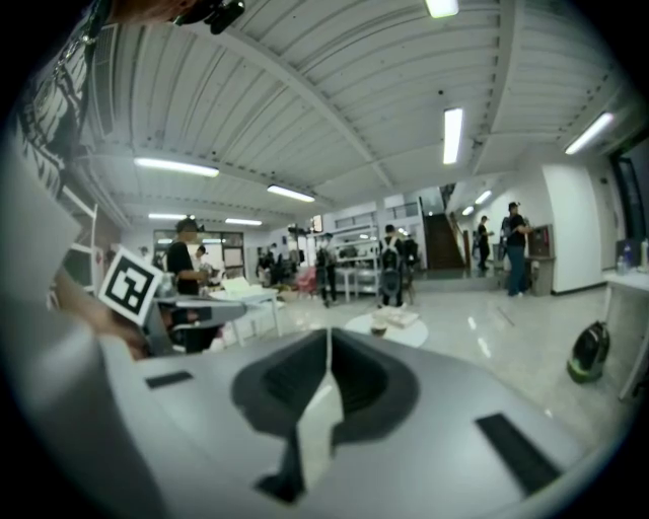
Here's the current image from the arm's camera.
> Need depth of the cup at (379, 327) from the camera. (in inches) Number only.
29.4
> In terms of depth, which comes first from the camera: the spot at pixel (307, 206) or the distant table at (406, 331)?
distant table at (406, 331)
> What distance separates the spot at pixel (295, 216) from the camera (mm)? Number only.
5555
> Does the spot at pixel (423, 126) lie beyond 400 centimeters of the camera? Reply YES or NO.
NO
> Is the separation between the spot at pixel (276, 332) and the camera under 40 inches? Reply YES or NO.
NO
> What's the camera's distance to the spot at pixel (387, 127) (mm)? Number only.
1747
